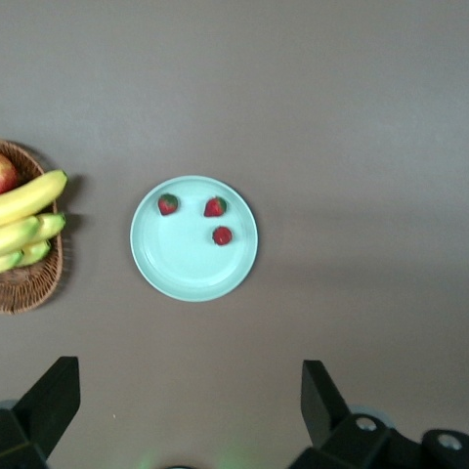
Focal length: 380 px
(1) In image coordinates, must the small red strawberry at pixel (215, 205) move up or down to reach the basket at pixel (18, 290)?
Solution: down
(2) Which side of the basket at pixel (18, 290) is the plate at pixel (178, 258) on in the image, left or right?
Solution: right
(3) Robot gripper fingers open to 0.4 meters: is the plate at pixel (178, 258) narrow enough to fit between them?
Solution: yes
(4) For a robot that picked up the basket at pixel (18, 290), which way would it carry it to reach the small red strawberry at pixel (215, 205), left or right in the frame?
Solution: right
